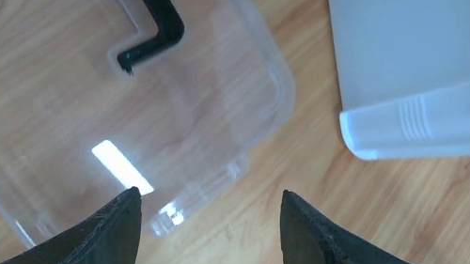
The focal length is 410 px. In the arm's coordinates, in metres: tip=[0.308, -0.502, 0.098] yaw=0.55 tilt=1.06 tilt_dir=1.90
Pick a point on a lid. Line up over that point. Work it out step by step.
Lid: pixel (96, 86)
Going straight down, the gripper lands at: (153, 200)
Error right in the image ≈ -0.035 m
Error up in the image ≈ 0.060 m
Image right, in the arm's axes = (cos(yaw), sin(yaw)) = (cos(0.55), sin(0.55)) = (0.853, 0.523)
Image up, in the arm's axes = (-sin(yaw), cos(yaw)) = (-0.523, 0.853)
Move = error right * image right + error up * image up = -0.035 * (0.853, 0.523) + 0.060 * (-0.523, 0.853) = (-0.061, 0.033) m
New position = tip + move = (0.308, -0.502) + (-0.061, 0.033) = (0.247, -0.469) m
Length of the move = sqrt((-0.061)^2 + 0.033^2) = 0.069 m
Lined up already (within 0.02 m)? 0.069 >= 0.02, so no
